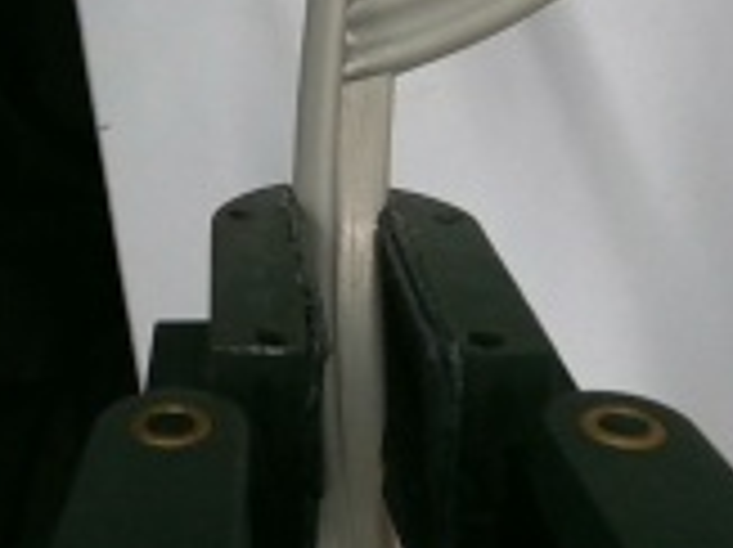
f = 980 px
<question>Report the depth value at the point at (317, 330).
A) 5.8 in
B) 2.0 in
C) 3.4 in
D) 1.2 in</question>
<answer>C</answer>
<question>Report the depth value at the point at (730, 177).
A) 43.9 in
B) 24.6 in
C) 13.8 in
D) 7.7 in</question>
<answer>D</answer>
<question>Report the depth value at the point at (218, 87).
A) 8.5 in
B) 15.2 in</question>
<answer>A</answer>
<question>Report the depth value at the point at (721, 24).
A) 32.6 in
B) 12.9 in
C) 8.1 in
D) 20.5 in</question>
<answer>C</answer>
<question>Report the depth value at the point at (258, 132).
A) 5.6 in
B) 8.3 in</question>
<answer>B</answer>
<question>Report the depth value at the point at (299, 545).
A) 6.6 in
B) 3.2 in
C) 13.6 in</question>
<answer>B</answer>
